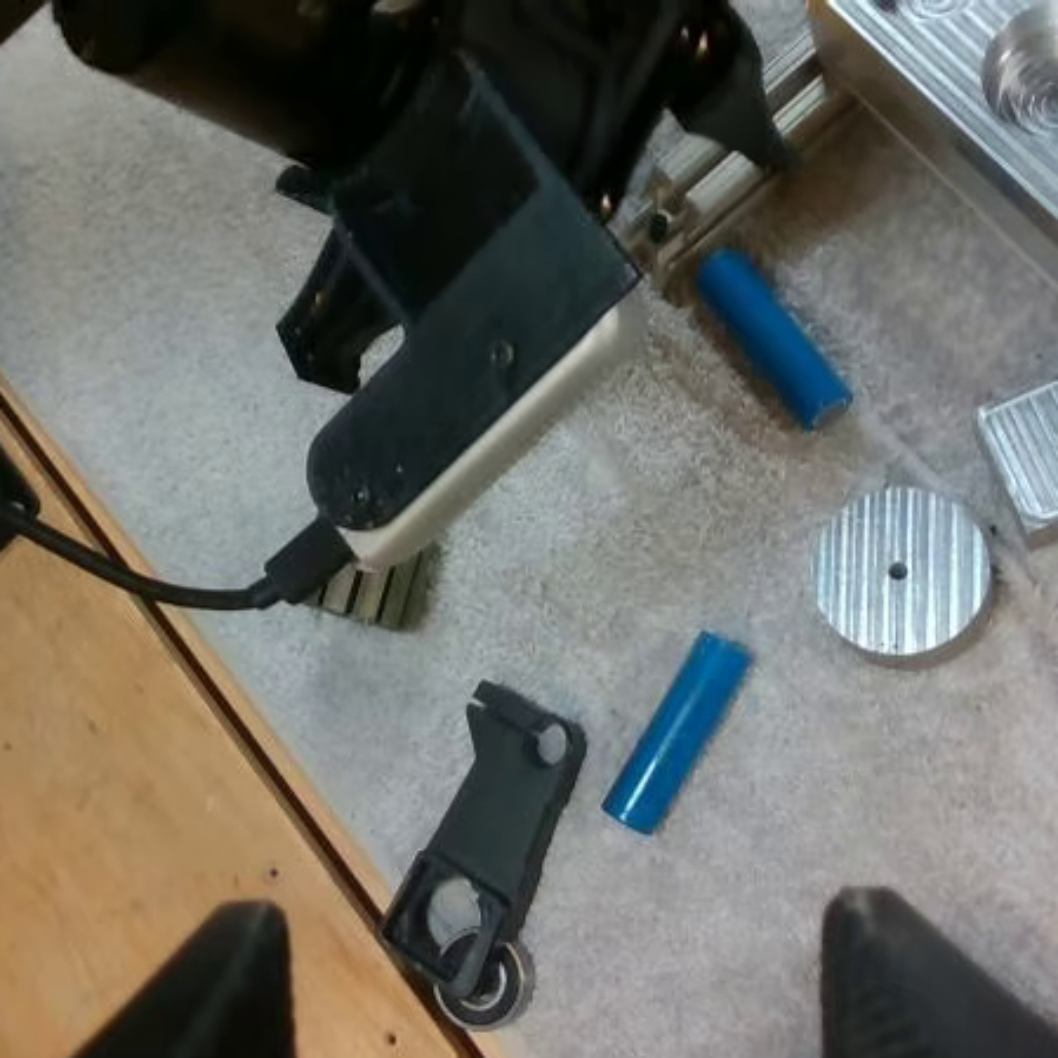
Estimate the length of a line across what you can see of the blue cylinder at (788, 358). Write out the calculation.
Physical span: about 6.6 cm
Endpoints: (709, 258), (833, 416)
Apparent span = sqrt((833 - 709)^2 + (416 - 258)^2) = 201 px
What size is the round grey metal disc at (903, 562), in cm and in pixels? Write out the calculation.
Physical span: about 5.1 cm
Endpoints: (903, 488), (903, 663)
Apparent span = 663 - 488 = 175 px
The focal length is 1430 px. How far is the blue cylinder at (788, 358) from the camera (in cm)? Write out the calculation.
Distance = focal length * physical span / apparent span = 1430 * 6.6 / 201 = 47.0 cm
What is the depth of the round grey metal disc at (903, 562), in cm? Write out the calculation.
Distance = focal length * physical span / apparent span = 1430 * 5.1 / 175 = 41.7 cm
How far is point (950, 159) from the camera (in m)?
0.42
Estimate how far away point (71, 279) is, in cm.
57.9
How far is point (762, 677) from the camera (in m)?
0.45
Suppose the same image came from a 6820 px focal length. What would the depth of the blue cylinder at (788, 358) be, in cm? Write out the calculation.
Distance = focal length * physical span / apparent span = 6820 * 6.6 / 201 = 223.9 cm
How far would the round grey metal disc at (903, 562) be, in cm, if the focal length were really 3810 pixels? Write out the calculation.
Distance = focal length * physical span / apparent span = 3810 * 5.1 / 175 = 111.0 cm
